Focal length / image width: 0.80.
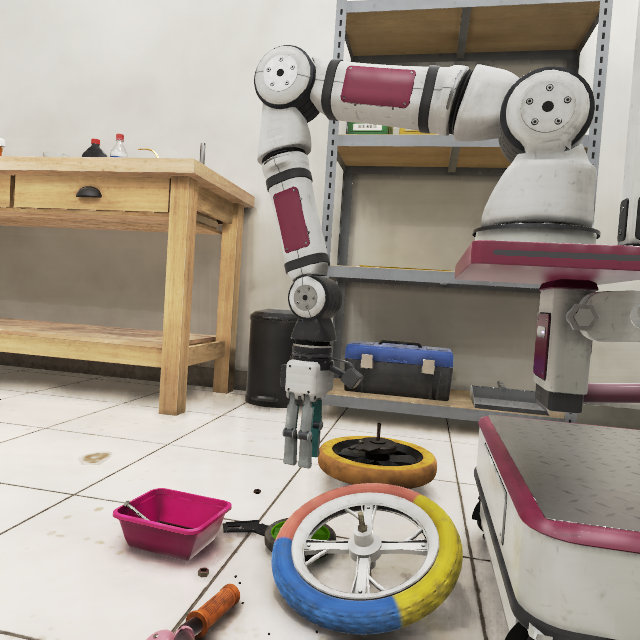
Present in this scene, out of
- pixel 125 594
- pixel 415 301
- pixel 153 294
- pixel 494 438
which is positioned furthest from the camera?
pixel 153 294

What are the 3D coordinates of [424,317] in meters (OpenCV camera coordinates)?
(0.444, -0.011, 2.196)

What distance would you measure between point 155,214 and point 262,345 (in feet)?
2.06

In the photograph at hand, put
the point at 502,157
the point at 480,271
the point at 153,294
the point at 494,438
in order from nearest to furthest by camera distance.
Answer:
the point at 480,271 → the point at 494,438 → the point at 502,157 → the point at 153,294

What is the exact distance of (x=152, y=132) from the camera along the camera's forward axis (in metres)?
2.43

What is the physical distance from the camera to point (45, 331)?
6.526 feet

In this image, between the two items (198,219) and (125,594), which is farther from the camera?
(198,219)

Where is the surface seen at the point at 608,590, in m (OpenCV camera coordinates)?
(0.272, 0.255, 0.486)

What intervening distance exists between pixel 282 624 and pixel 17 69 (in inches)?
113.71

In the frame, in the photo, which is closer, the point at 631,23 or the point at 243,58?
the point at 631,23

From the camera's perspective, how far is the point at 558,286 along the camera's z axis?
2.256 feet

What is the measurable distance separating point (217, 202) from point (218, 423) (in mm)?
883

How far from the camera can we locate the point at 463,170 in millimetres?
2132

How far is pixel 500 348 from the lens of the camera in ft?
7.01

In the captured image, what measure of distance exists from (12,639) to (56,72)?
2.64 meters

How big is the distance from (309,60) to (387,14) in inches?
51.78

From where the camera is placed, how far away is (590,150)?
65.82 inches

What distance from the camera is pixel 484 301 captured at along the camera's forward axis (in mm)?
2145

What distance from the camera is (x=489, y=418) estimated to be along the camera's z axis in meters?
0.97

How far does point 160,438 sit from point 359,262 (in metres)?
1.14

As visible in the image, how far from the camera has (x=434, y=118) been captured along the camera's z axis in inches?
29.58

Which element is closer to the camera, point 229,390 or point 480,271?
point 480,271

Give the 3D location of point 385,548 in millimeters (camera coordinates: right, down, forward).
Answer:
(100, 350, 790)
